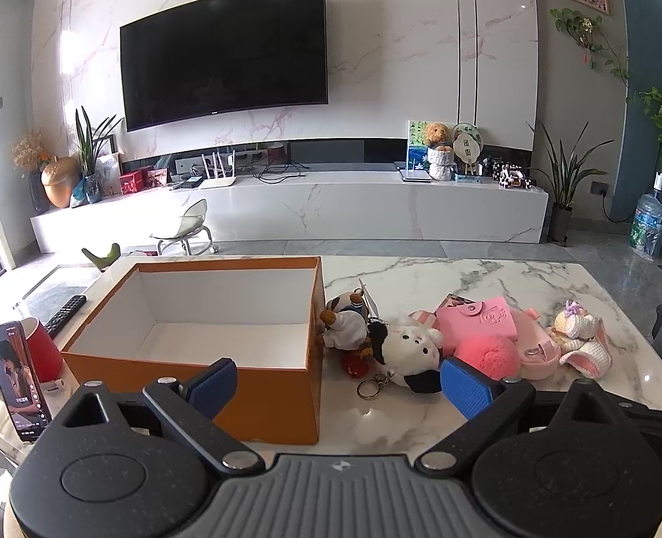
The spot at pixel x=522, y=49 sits 138 cm from the camera.
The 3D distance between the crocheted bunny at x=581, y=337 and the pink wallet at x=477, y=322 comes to 16 cm.
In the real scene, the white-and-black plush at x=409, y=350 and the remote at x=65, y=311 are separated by 66 cm, point to point.
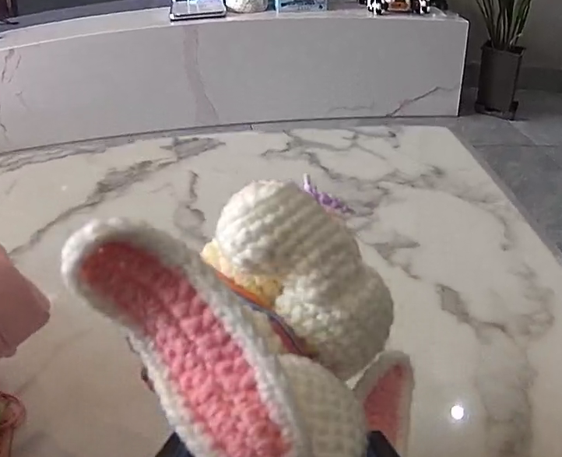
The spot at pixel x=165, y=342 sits 11 cm from the camera.
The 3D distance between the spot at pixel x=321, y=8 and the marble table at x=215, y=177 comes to 122 cm.
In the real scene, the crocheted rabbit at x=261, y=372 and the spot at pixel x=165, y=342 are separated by 2 cm, point to point.
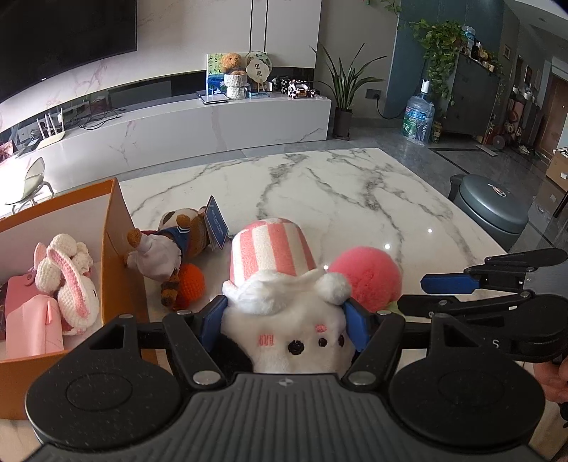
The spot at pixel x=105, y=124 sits 113 cm from the camera.
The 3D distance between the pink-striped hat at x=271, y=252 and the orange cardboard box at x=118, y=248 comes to 16 cm.
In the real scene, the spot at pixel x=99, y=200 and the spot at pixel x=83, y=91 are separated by 154 cm, point to point.
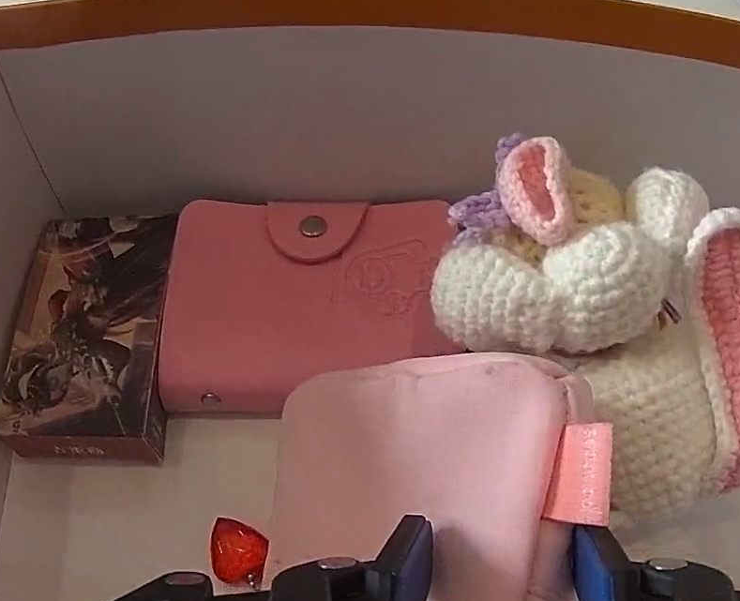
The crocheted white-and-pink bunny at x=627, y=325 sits 18 cm from the camera.
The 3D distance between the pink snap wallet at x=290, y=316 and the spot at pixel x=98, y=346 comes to 7 cm.
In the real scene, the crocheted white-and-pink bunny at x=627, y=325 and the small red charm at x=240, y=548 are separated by 13 cm, point to point.
